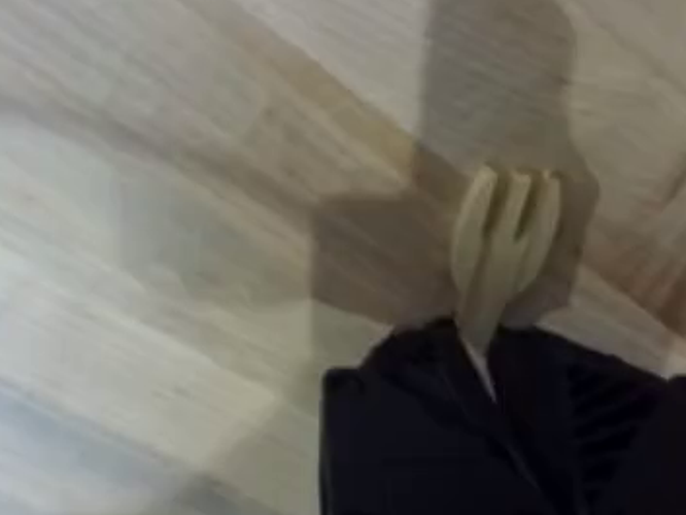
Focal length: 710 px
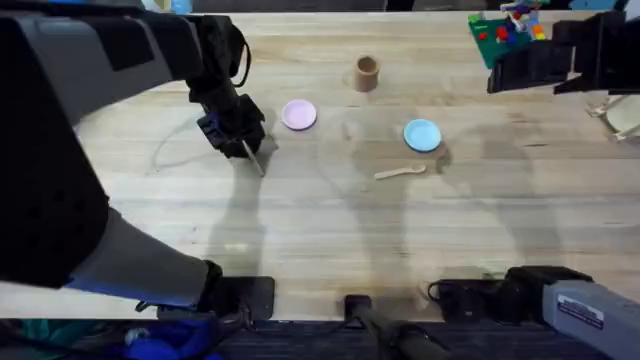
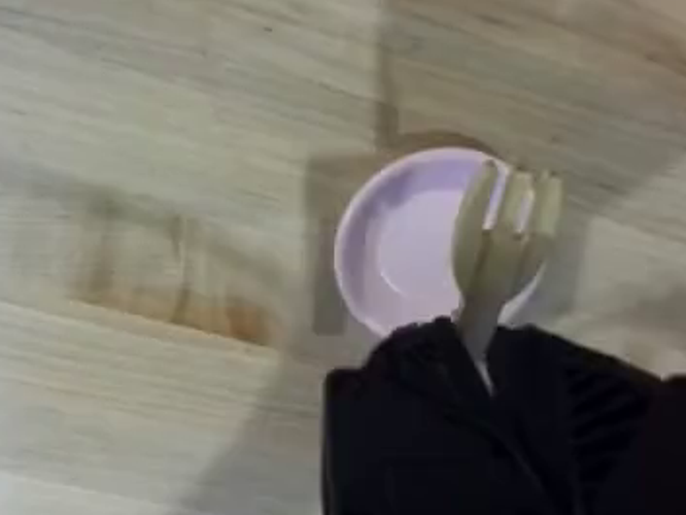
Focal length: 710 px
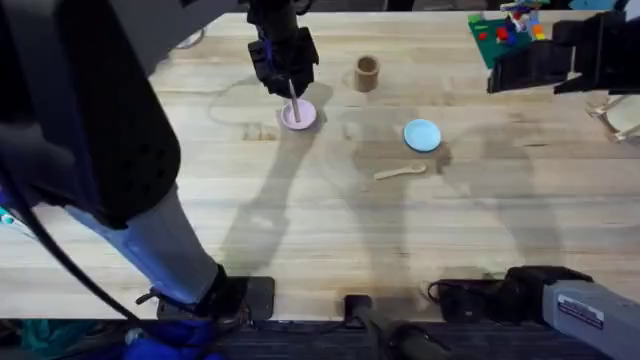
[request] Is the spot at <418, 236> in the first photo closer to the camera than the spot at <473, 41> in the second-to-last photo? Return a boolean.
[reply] true
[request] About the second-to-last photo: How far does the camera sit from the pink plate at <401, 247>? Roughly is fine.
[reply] about 27 centimeters
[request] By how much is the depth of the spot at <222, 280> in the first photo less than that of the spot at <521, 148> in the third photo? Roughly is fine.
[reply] 7 centimeters
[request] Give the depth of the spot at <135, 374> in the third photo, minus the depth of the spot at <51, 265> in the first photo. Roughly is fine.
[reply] 9 centimeters
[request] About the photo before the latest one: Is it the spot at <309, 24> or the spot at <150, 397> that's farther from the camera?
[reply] the spot at <150, 397>
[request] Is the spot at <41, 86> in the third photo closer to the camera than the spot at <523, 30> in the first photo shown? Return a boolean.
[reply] false
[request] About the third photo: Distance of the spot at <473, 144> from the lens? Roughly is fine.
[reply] about 26 centimeters
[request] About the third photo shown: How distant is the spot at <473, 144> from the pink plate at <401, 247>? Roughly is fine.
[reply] about 5 centimeters
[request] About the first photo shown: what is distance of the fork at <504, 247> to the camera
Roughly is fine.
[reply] about 20 centimeters
